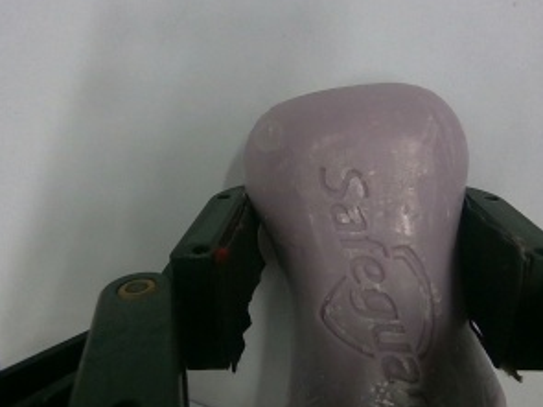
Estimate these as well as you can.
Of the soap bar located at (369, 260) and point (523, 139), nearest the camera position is the soap bar located at (369, 260).
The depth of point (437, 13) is one hundred seven millimetres.
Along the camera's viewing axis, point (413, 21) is one hundred eight millimetres out.
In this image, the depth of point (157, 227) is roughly one hundred nineteen millimetres.
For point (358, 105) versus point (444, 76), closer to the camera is point (358, 105).
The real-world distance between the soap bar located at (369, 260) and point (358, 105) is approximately thirty-one millimetres.
